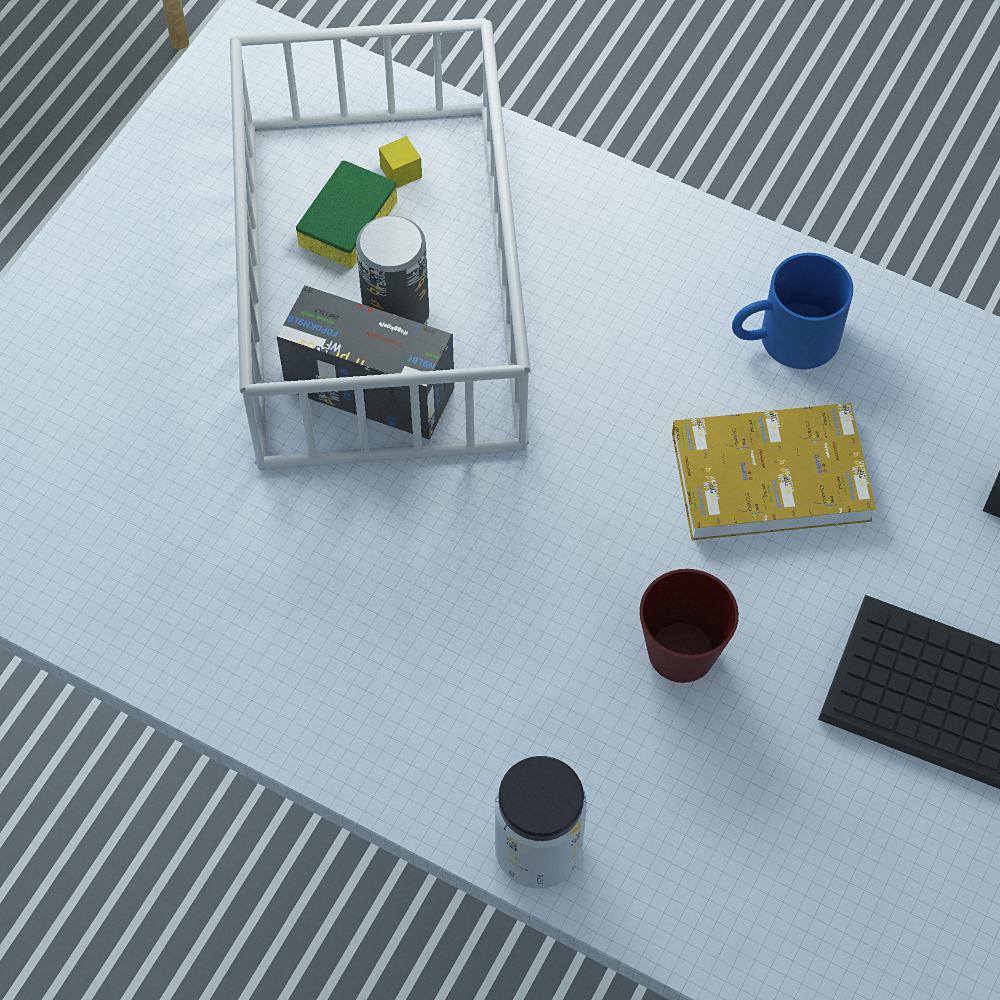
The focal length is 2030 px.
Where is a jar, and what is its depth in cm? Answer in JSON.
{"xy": [539, 822], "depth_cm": 163.2}
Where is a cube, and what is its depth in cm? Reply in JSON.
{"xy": [400, 161], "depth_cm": 207.9}
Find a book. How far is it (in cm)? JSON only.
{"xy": [772, 471], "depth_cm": 191.1}
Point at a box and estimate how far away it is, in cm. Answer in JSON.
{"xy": [365, 350], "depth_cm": 189.2}
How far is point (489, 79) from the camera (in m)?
1.992
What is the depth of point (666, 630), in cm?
185.3
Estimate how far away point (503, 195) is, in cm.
192.2
